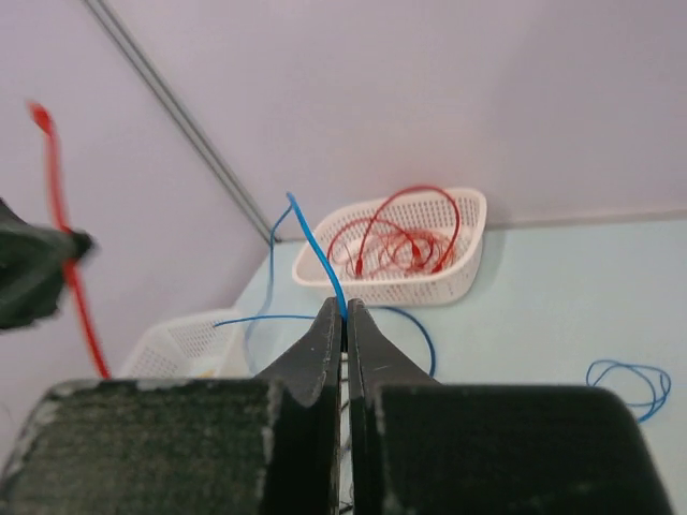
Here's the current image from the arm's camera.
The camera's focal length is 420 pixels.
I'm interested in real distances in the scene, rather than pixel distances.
What distance separates the spot at x=355, y=130 from the spot at x=242, y=129? A rough figure will do. Don't use digits. twenty-six centimetres
Estimate, in the real 3D scene, the distance from the spot at x=519, y=261 to the spot at x=272, y=172. A rough figure will do. Don't use digits. fifty-five centimetres
Does the gap between the lens and the spot at x=519, y=261 exceed 100 centimetres? Answer yes or no. no
The spot at x=311, y=146 is how far from the spot at x=663, y=339? A rough figure will do. Don't use digits. sixty-five centimetres
Give me the range from the camera to the spot at x=355, y=130. A rough figure will do. Don't use digits. seventy-six centimetres
please estimate depth for the spot at x=311, y=146
A rough figure will do. Don't use digits. eighty-four centimetres
What distance is the spot at x=46, y=199 from the camera at? A rough figure will do. Don't use digits. seventy-two centimetres
Camera distance of the spot at x=663, y=339? A rough figure will do. Don't use digits. fifty centimetres
